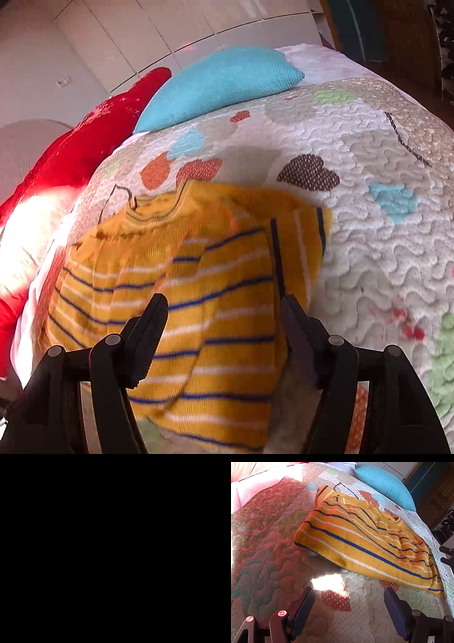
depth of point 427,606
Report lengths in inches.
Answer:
8.7
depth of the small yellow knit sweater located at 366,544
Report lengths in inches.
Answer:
7.4
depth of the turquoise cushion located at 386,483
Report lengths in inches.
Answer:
21.8
